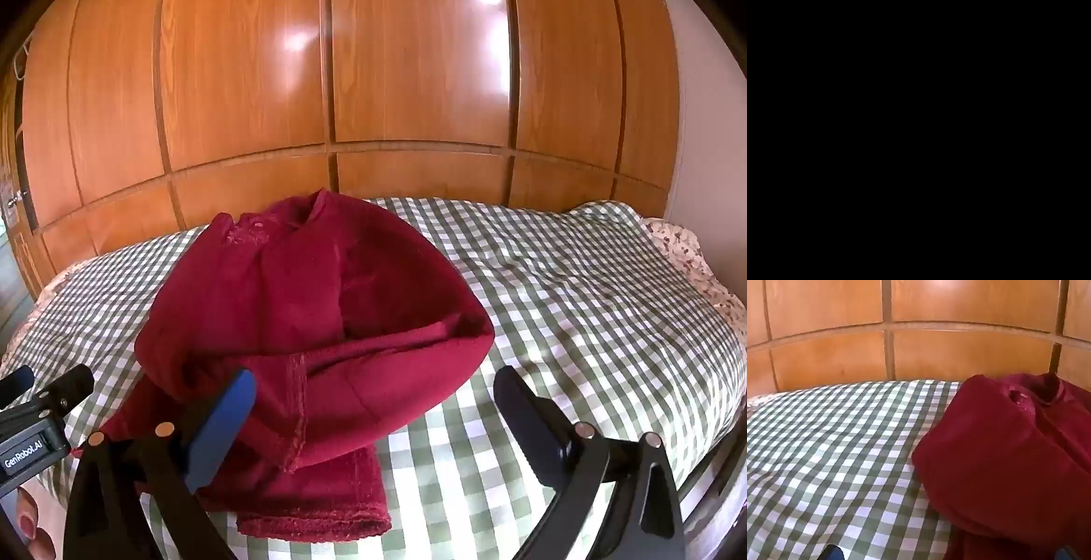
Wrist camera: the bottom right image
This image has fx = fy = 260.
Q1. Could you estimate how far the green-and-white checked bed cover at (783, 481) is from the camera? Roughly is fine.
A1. approximately 32 cm

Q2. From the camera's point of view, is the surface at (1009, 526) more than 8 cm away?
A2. yes

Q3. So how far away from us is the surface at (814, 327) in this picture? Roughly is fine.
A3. approximately 65 cm

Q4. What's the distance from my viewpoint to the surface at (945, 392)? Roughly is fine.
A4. approximately 54 cm

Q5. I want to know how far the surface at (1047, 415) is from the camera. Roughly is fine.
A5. approximately 38 cm

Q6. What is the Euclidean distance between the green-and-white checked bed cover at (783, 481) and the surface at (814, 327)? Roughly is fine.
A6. approximately 49 cm

